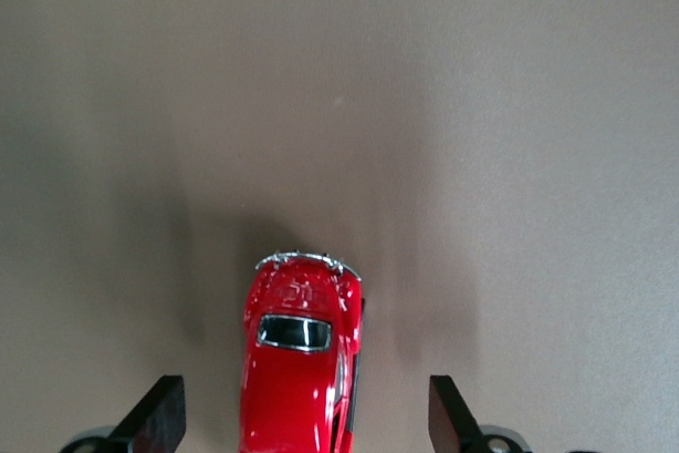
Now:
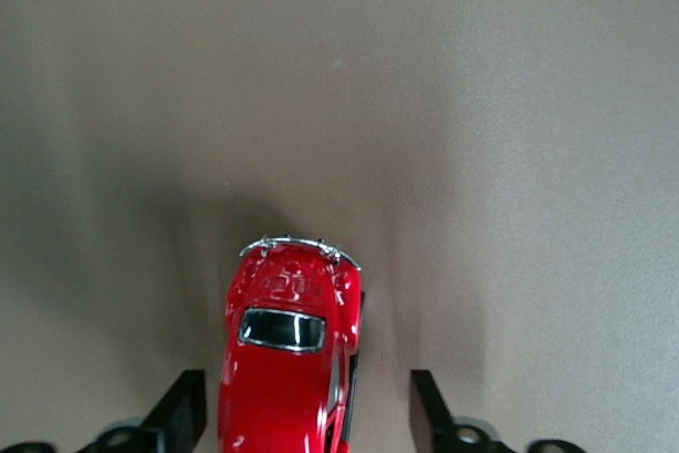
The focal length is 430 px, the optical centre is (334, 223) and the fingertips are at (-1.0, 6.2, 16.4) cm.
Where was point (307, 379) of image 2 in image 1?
[316, 375]
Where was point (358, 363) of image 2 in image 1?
[360, 361]
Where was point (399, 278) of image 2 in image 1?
[396, 284]
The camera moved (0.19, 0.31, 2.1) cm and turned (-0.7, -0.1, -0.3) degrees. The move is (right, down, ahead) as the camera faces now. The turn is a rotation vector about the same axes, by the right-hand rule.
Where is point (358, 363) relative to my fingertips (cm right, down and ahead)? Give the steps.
Match in image 1: (360, 361)
Lens distortion: small
With the camera's turn undone = (360, 361) rotated by (0.7, 0.1, 0.3) degrees = (360, 355)
Parallax in y = 355 − 363 = -8 px, too small to triangulate
Depth by eye ≈ 15.4 cm
Right of the camera = (x − centre x) × depth ÷ focal length = (358 − 334) × 15.4 ÷ 430 = 0.9 cm
Down from the camera = (y − centre y) × depth ÷ focal length = (363 − 223) × 15.4 ÷ 430 = 5.0 cm
From the fingertips = (right, down, depth) − fingertips = (0.9, 5.0, 15.4) − (-1.0, 6.2, 16.4) = (1.9, -1.2, -1.0) cm
If I closed now, would that point be between the fingertips? maybe
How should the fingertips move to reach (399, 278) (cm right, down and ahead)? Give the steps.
Match in image 1: (396, 284)
Lens distortion: small
With the camera's turn undone = (396, 284) rotated by (0.7, 0.1, 0.3) degrees = (396, 279)
Parallax in x = 396 − 399 = -3 px, too small to triangulate
Depth by eye ≈ 14.6 cm
Right of the camera = (x − centre x) × depth ÷ focal length = (399 − 334) × 14.6 ÷ 430 = 2.2 cm
Down from the camera = (y − centre y) × depth ÷ focal length = (278 − 223) × 14.6 ÷ 430 = 1.9 cm
From the fingertips = (right, down, depth) − fingertips = (2.2, 1.9, 14.6) − (-1.0, 6.2, 16.4) = (3.2, -4.3, -1.8) cm
If I closed now, would that point be between the fingertips? no
